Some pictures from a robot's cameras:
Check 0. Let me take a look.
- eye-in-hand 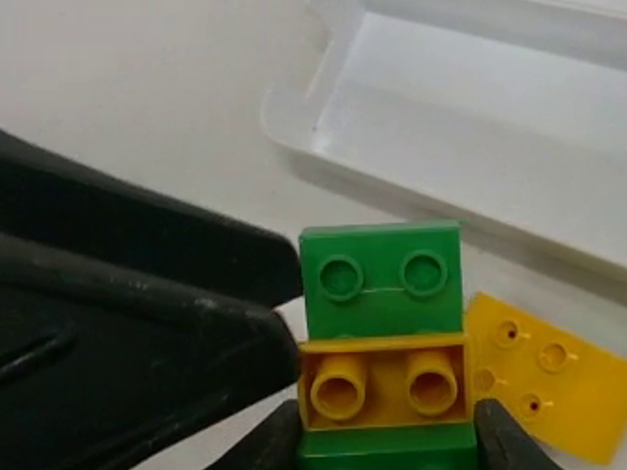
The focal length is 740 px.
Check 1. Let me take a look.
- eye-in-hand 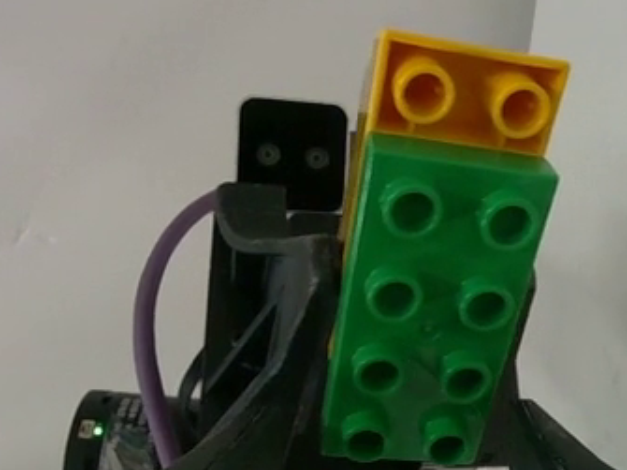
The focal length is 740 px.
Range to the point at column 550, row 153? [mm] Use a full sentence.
The point at column 550, row 153 sits 557 mm from the camera.
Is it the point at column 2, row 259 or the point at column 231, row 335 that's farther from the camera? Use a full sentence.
From the camera's viewpoint, the farther of the point at column 2, row 259 and the point at column 231, row 335 is the point at column 2, row 259.
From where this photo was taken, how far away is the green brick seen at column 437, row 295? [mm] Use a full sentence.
The range from the camera to the green brick seen at column 437, row 295 is 119 mm.
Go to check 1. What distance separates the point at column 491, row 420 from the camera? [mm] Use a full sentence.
The point at column 491, row 420 is at a depth of 179 mm.
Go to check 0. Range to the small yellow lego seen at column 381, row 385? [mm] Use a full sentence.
The depth of the small yellow lego seen at column 381, row 385 is 128 mm.
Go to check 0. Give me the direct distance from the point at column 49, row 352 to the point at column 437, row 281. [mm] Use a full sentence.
The distance separating the point at column 49, row 352 and the point at column 437, row 281 is roughly 68 mm.
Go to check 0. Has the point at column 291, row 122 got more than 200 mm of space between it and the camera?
Yes.
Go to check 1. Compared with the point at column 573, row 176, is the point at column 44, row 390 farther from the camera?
Yes.
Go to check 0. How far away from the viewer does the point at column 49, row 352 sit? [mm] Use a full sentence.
The point at column 49, row 352 appears at a camera distance of 120 mm.
